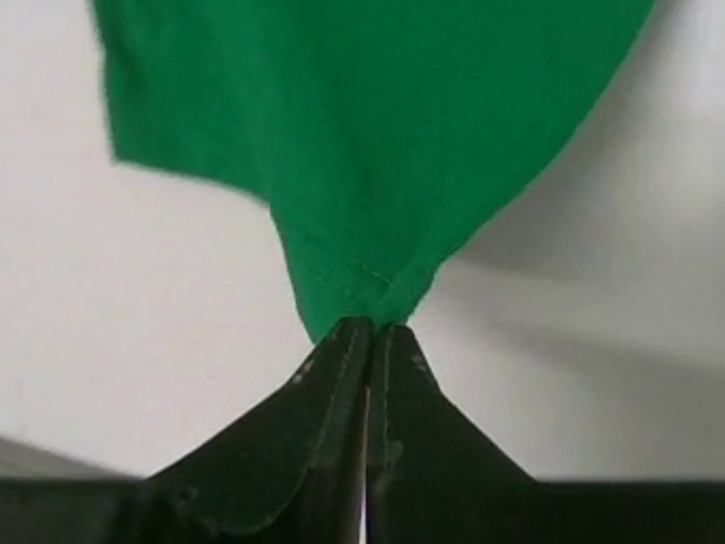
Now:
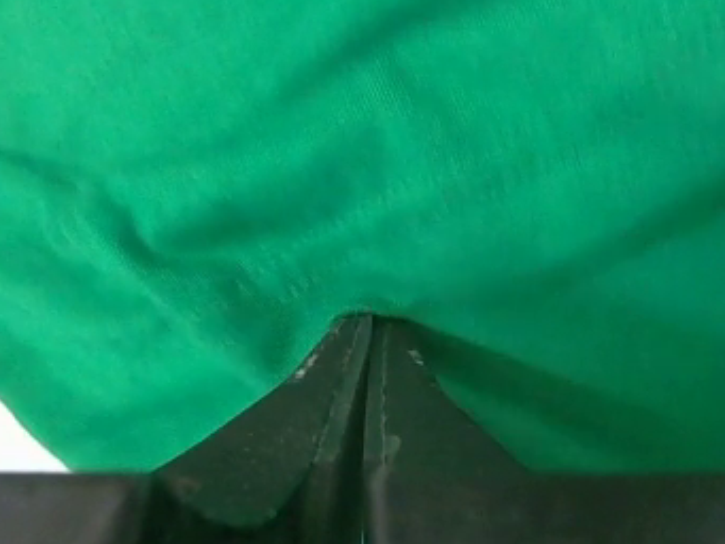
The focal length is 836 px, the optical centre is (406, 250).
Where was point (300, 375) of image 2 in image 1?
on the gripper
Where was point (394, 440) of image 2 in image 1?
on the gripper
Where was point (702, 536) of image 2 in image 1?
on the gripper
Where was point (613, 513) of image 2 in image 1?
on the gripper
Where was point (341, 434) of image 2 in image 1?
on the gripper
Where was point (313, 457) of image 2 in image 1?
on the gripper
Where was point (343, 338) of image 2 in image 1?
on the gripper
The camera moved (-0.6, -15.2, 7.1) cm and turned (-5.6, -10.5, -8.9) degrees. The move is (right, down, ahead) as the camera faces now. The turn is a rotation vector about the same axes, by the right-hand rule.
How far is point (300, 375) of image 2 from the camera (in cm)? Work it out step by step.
Match in image 1: it moves with the camera, so can't triangulate
Depth by eye ~ 11.2 cm
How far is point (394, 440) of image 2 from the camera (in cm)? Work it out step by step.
Match in image 1: it moves with the camera, so can't triangulate
Depth by eye ~ 8.9 cm
